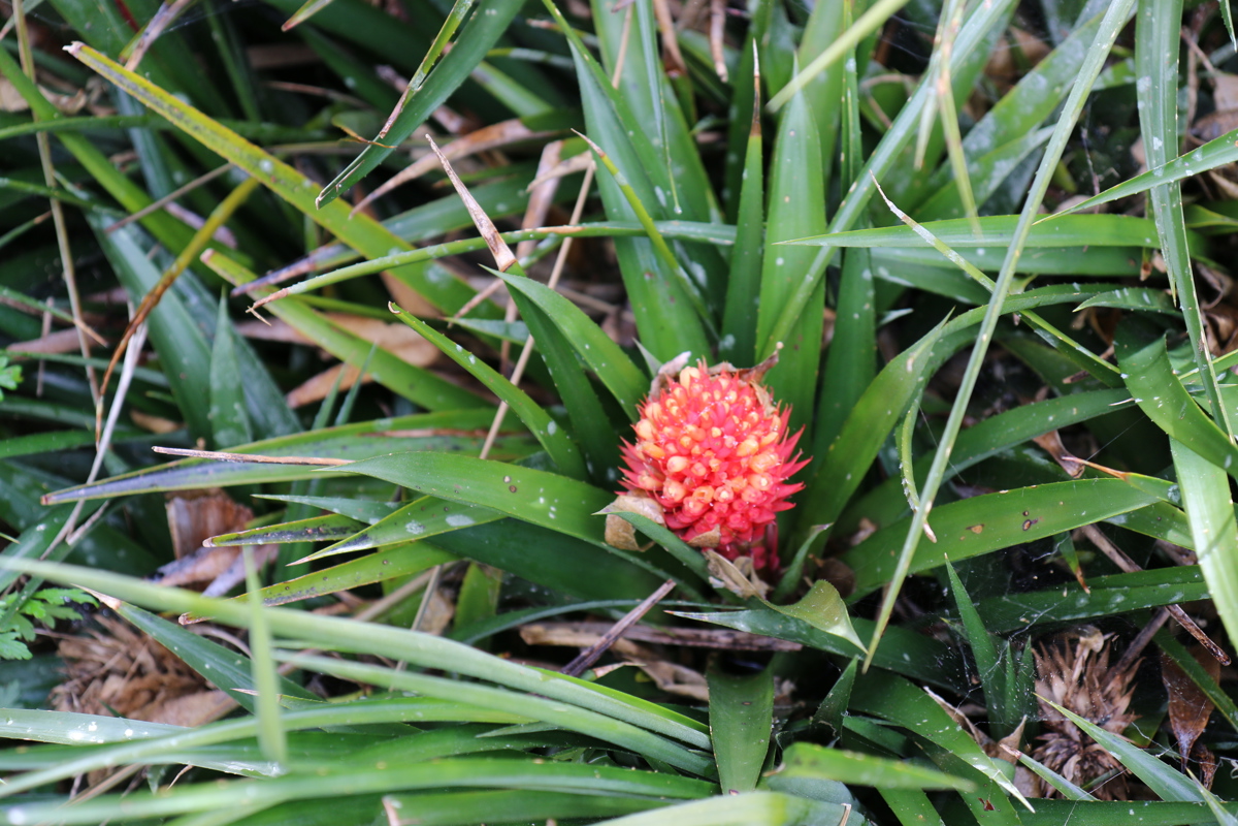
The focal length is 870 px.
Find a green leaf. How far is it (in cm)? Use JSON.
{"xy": [304, 446], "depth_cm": 26.4}
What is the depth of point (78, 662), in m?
0.295
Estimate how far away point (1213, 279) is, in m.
0.271
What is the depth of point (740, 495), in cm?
21.2
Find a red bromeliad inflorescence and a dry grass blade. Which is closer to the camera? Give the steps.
Red bromeliad inflorescence: pixel (714, 459), depth ≈ 20.6 cm
Dry grass blade: pixel (174, 275), depth ≈ 29.0 cm
Depths: 20.6 < 29.0
Answer: red bromeliad inflorescence
